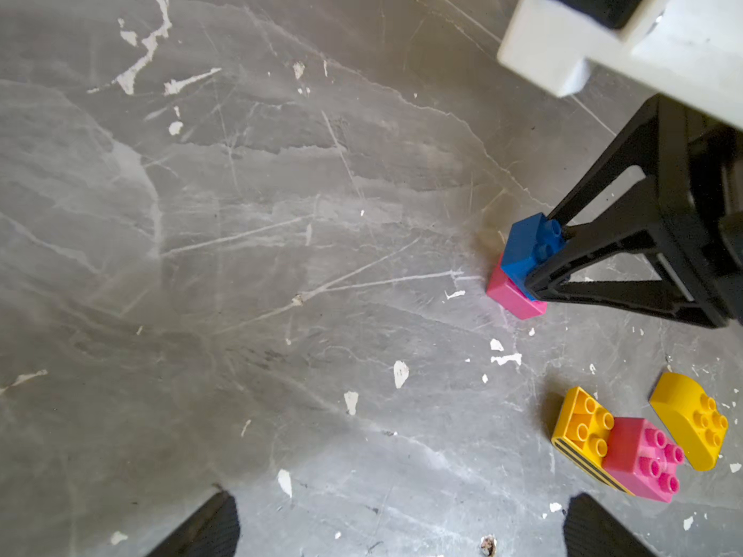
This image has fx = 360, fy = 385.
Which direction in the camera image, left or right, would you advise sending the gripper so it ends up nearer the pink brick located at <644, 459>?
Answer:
Right
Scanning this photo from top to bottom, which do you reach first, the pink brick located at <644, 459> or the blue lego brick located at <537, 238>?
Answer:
The blue lego brick
